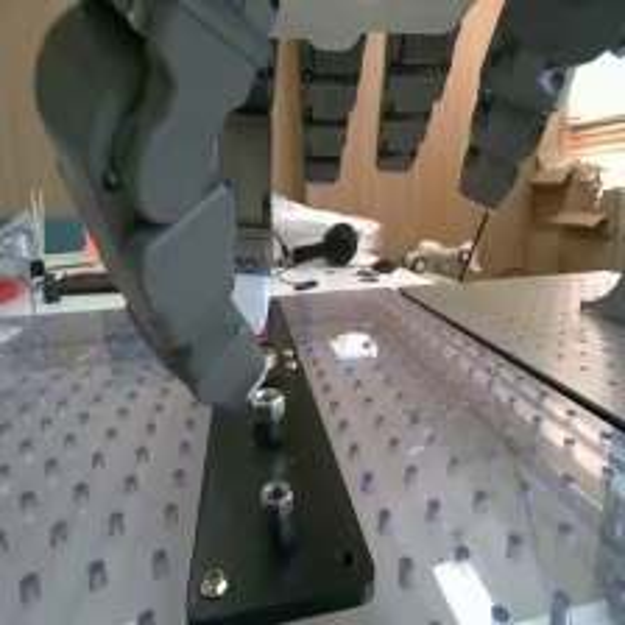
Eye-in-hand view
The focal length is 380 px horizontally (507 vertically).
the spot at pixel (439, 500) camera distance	184 millimeters
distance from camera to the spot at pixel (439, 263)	2890 millimeters
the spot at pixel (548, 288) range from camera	568 millimeters
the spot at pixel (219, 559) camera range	148 millimeters
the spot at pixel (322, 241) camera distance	1180 millimeters
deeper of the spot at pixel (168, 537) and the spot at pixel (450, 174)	The spot at pixel (450, 174)
